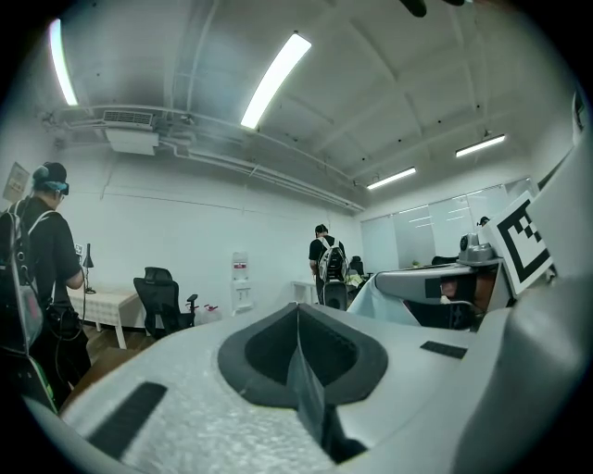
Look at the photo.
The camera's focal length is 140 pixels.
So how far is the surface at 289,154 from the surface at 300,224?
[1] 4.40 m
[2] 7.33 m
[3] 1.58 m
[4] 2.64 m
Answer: 3
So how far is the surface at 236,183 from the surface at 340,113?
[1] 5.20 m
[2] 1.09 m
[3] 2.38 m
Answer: 3
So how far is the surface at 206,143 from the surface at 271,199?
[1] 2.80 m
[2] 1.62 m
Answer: 2
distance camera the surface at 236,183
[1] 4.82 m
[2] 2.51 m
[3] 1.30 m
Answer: 2
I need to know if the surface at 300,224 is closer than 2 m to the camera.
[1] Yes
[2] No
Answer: 2
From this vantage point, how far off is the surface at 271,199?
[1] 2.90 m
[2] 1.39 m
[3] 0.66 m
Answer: 1
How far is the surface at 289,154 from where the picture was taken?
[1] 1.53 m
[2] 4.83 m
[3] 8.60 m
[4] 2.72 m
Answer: 4
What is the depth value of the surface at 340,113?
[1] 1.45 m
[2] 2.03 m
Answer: 2
